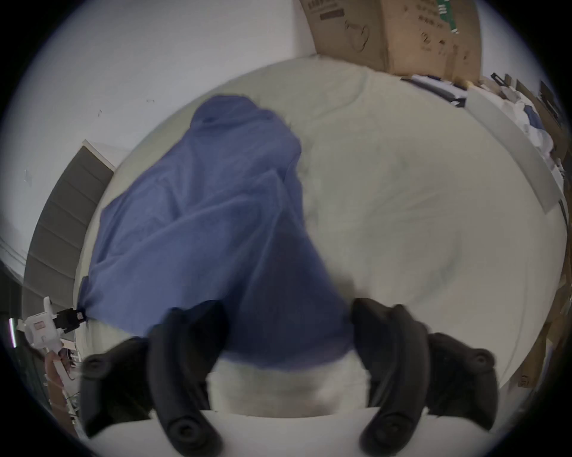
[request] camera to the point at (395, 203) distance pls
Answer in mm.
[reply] 120 mm.
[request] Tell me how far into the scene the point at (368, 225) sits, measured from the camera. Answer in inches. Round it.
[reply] 5 in.
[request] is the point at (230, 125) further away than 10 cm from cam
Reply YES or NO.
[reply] YES.
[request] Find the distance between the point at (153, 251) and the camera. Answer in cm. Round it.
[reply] 21 cm.
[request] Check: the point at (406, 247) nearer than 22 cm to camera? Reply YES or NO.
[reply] YES.
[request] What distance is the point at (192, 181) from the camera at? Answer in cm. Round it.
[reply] 25 cm.
